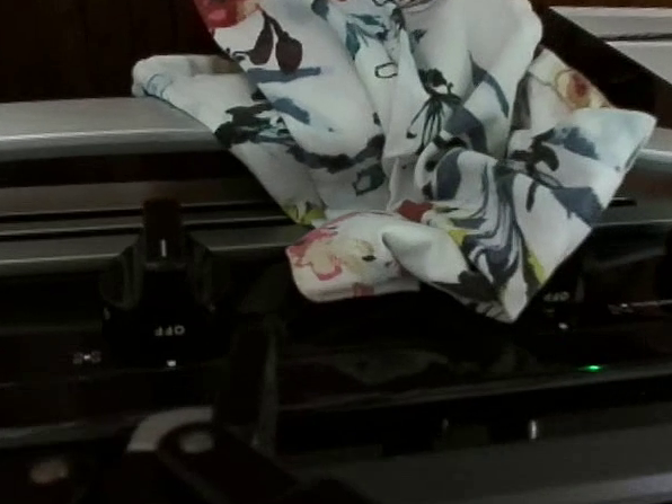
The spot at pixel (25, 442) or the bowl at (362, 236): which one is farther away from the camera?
Bowl not visible.
In this picture, how far from the camera is the white floral tea towel at (396, 109)? (Unit: centimetres)
36.1 centimeters.
